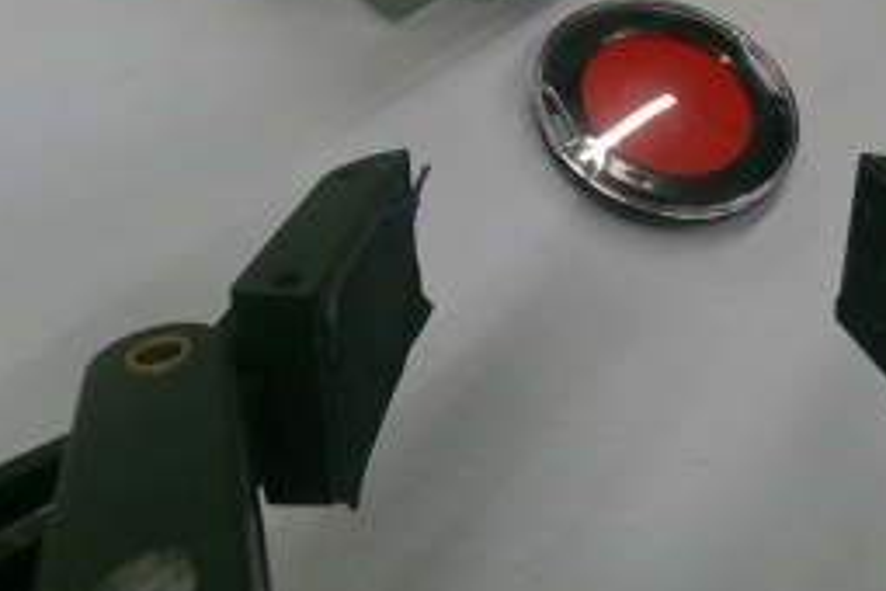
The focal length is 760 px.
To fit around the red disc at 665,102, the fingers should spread 0.040 m.
